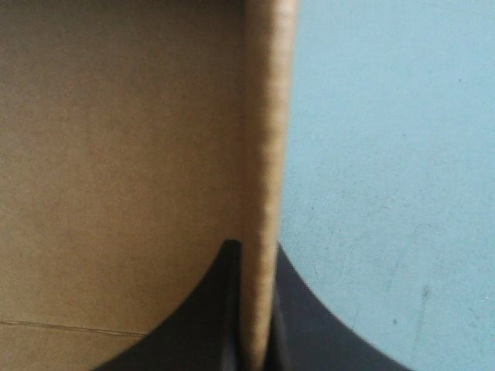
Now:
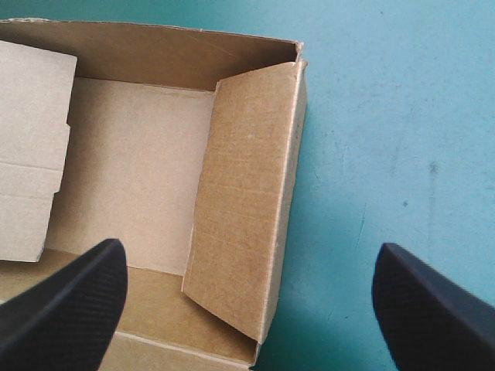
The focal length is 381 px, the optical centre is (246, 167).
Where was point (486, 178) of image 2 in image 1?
[470, 315]
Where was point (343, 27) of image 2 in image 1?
[367, 137]
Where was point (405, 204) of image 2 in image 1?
[394, 322]
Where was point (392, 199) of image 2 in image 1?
[383, 313]
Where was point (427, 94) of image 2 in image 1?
[431, 220]
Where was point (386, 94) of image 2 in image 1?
[395, 209]
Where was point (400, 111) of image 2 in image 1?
[405, 229]
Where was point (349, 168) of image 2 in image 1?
[348, 271]
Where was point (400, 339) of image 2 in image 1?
on the gripper
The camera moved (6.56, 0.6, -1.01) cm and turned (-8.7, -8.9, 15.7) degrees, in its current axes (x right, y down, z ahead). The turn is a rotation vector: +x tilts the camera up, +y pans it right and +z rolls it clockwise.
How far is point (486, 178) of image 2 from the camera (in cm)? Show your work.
Match in image 1: (470, 315)
Lens distortion: small
Corrected for the turn = (470, 315) rotated by (8.7, 8.9, -15.7) degrees = (575, 187)
Parallax in x = 575 - 486 = 89 px
Pixels from centre = 575 - 246 = 329 px
Depth = (focal length * move right - pixels from centre * move ahead) / parallax = (381 * 6.56 - 329 * (-1.01)) / 89 = (2499.36 - (-332.29)) / 89 = 2831.65 / 89 = 31.8 cm
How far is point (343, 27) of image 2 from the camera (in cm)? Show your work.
Match in image 1: (367, 137)
Lens distortion: small
Corrected for the turn = (367, 137) rotated by (8.7, 8.9, -15.7) degrees = (418, 31)
Parallax in x = 418 - 343 = 75 px
Pixels from centre = 418 - 246 = 172 px
Depth = (focal length * move right - pixels from centre * move ahead) / parallax = (381 * 6.56 - 172 * (-1.01)) / 75 = (2499.36 - (-173.72)) / 75 = 2673.08 / 75 = 35.6 cm
